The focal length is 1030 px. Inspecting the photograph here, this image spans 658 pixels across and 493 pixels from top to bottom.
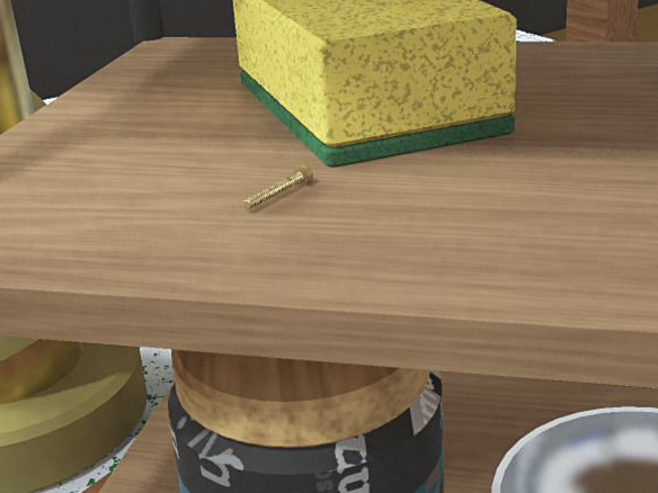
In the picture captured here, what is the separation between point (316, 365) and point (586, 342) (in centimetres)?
9.0

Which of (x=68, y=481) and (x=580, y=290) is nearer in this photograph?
(x=580, y=290)

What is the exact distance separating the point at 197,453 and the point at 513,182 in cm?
11.8

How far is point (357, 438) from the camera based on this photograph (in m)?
0.283

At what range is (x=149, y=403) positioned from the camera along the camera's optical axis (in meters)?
0.532

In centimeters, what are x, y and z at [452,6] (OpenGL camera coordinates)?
(3.9, 7.7, -32.9)

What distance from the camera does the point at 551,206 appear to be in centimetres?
27.9

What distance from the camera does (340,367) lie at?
28.7 centimetres

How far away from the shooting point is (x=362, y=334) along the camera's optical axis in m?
0.236

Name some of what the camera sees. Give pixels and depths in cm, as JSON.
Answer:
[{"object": "jar", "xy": [309, 473], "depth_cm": 27.8}, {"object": "bolt", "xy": [279, 187], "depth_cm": 29.3}, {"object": "sponge", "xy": [375, 61], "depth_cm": 30.4}]

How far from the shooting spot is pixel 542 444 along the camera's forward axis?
410mm

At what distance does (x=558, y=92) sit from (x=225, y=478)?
0.182 metres

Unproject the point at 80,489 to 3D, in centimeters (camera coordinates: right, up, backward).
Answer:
(-11.3, -11.1, -47.3)

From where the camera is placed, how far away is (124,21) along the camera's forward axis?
2859mm

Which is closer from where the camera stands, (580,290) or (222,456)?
(580,290)

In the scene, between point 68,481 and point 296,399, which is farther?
point 68,481

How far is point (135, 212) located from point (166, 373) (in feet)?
0.909

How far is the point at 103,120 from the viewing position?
0.368m
